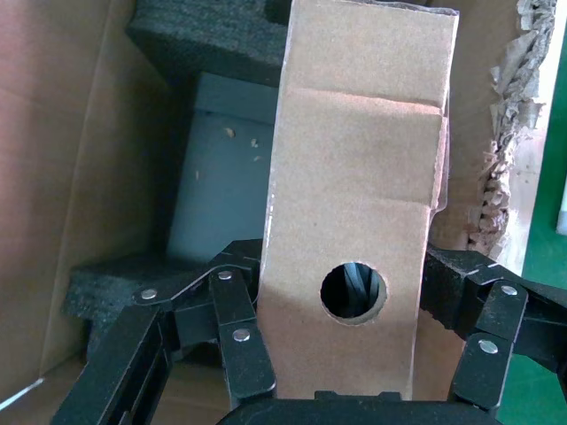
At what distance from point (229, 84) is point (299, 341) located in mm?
362

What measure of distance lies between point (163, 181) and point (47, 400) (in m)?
0.247

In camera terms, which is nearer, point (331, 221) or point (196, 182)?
point (331, 221)

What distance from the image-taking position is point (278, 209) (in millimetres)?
118

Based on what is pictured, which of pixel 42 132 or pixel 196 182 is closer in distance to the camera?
pixel 42 132

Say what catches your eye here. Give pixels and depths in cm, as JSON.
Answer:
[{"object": "foam", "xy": [205, 35], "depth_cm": 35.3}, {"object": "box", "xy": [355, 177], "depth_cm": 11.7}]

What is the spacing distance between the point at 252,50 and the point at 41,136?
18.6cm

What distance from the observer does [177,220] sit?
0.457m

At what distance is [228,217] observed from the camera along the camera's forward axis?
0.456 m

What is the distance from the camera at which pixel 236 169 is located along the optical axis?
1.487ft

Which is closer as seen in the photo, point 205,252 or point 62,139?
point 62,139

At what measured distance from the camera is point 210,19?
0.353 metres

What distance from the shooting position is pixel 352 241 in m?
0.117

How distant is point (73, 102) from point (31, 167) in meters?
0.064

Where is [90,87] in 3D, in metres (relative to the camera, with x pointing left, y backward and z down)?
(0.156, -0.329, -0.102)

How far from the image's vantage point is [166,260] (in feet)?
1.459

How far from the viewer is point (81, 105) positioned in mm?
323

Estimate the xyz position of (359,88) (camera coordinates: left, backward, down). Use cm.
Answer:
(-2.3, -11.6, -3.8)
